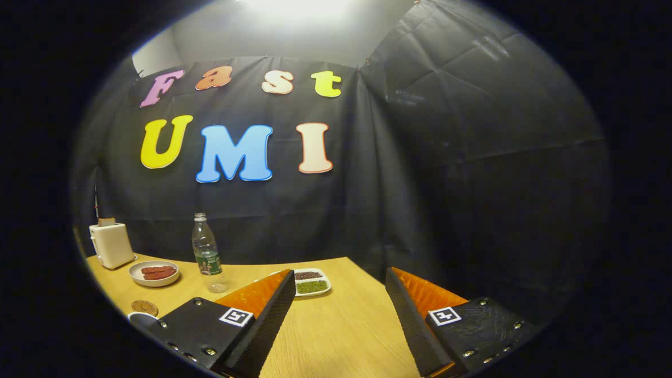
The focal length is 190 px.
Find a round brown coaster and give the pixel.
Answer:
[144, 307]

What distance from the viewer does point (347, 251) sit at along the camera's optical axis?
847mm

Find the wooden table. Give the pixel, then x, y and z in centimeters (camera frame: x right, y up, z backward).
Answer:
(339, 333), at (0.2, -26.3, -20.9)

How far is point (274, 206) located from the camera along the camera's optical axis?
29.84 inches

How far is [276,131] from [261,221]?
1.552 feet

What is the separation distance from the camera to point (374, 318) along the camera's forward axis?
0.800ft

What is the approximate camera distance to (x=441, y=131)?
52.7cm

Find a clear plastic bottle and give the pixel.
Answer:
(208, 253)

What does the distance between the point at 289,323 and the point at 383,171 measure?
2.375ft

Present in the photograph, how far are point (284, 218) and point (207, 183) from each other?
1.259 feet

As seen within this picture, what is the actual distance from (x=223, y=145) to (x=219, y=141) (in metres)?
0.036

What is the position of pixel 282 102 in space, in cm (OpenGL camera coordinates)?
(-27.9, 51.4, -83.8)

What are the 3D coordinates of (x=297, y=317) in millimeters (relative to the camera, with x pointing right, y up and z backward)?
(-74, -264, -254)

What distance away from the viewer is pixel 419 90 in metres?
0.590

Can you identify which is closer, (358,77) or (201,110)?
(201,110)

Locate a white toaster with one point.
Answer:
(110, 244)

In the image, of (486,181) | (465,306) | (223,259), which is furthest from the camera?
(223,259)

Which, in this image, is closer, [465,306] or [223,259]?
[465,306]

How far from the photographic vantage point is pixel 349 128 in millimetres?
918

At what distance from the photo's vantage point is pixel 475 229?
435mm

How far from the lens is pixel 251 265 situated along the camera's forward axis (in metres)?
0.528
